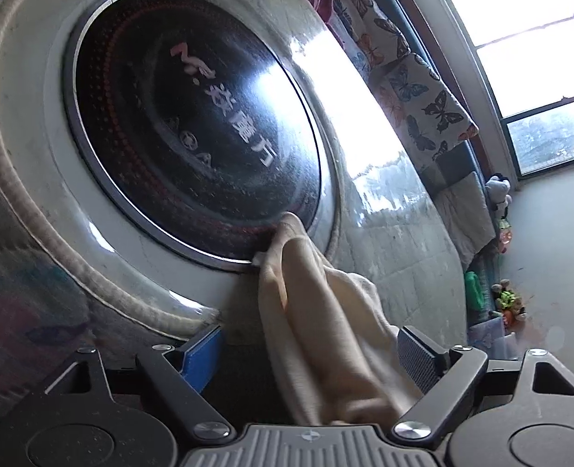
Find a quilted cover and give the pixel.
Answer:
(9, 246)

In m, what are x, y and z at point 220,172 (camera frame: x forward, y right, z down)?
(0.213, -0.042, -0.038)

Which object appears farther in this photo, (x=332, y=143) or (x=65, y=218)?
(x=332, y=143)

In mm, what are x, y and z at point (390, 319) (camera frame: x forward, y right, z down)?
(338, 106, 88)

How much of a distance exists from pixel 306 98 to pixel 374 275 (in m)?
0.192

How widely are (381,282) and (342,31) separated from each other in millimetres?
1435

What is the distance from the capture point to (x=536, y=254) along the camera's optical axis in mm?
2233

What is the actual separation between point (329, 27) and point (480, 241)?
179.5cm

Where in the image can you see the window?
(542, 60)

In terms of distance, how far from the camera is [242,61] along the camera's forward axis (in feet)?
0.870

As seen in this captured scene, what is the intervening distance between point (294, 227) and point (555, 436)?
0.204 m

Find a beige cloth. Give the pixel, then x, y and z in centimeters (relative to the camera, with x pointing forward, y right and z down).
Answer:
(324, 320), at (16.3, 1.8, 4.2)

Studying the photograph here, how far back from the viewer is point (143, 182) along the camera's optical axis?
166 millimetres

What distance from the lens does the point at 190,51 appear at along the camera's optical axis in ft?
0.714

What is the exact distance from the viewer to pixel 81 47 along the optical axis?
0.147 metres

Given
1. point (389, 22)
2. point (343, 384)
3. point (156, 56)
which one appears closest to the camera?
point (343, 384)

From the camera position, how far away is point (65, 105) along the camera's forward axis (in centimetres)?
13.6

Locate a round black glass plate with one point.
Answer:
[189,126]

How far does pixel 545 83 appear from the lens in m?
2.092

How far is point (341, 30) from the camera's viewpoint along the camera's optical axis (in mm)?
1385

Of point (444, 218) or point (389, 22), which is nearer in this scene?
point (389, 22)

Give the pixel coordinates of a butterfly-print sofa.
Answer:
[407, 74]
